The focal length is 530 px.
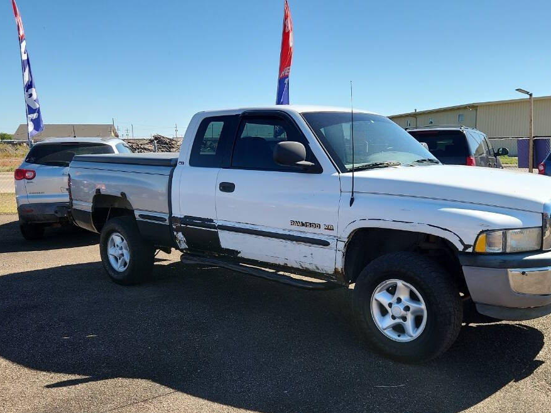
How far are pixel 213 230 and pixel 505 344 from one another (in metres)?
2.94

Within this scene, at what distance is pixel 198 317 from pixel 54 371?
1.52m

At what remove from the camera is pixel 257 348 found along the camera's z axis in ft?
14.6

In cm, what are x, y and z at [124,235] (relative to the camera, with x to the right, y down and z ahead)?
(-180, 35, 641)

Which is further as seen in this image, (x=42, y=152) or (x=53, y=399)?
(x=42, y=152)

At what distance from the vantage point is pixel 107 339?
4731mm

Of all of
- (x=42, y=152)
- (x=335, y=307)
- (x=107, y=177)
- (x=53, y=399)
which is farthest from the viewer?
(x=42, y=152)

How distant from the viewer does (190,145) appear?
18.9ft

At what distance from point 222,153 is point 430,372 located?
115 inches

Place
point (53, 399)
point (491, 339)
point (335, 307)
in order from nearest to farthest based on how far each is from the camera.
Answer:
point (53, 399) → point (491, 339) → point (335, 307)

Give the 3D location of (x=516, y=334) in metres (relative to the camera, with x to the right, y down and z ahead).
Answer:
(2.16, 1.15, 4.63)

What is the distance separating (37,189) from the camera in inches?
360

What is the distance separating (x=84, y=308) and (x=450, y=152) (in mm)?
7128

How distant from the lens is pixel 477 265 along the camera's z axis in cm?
365

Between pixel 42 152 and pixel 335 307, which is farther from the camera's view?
pixel 42 152

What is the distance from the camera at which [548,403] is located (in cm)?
340

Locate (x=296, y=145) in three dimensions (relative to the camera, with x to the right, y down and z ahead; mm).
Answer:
(177, -506, 4466)

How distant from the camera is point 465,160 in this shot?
9610 millimetres

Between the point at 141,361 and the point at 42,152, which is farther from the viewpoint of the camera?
the point at 42,152

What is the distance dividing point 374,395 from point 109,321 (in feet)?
9.31

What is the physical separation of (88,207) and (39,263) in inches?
67.8

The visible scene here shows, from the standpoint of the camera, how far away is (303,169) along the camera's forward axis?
465 centimetres

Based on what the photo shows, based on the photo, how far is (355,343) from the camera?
4502mm
